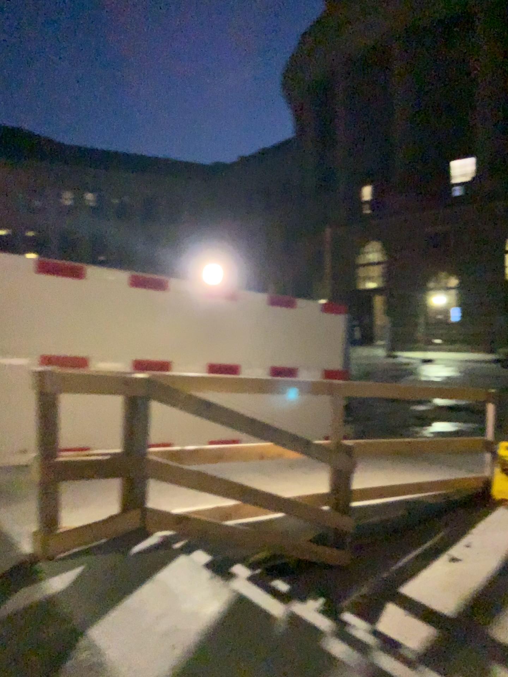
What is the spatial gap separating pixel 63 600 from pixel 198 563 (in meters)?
0.73

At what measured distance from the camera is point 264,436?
4.26m

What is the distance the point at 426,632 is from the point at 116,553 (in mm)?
2100

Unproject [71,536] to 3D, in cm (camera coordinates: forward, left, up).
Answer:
(347, 111, -126)

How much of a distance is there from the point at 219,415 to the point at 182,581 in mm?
1311

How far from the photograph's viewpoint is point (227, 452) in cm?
430

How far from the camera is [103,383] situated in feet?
11.5

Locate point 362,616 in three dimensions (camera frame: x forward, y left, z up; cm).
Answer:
(390, -75, -195)

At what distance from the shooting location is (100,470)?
3.50 m

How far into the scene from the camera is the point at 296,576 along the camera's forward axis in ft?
14.1

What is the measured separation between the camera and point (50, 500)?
330 cm

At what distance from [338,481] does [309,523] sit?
1.39 ft

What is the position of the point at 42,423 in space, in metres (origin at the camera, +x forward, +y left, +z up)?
(3.24, 1.20, -0.52)

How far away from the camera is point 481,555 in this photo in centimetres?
480

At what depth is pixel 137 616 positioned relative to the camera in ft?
8.36

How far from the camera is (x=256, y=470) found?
4.48 m
